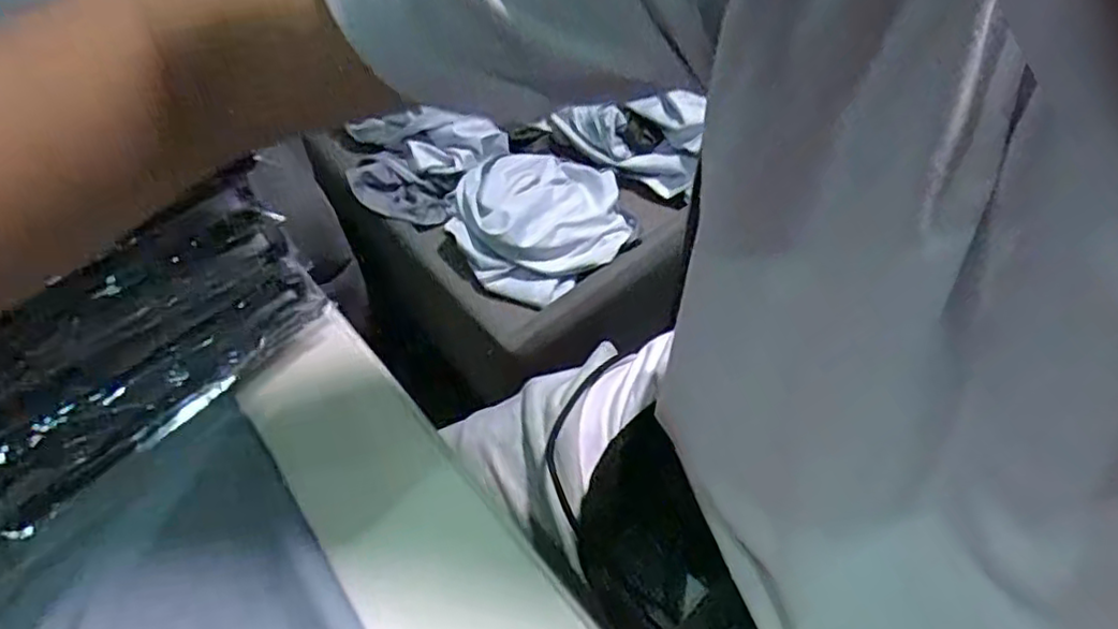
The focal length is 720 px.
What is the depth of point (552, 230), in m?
0.949
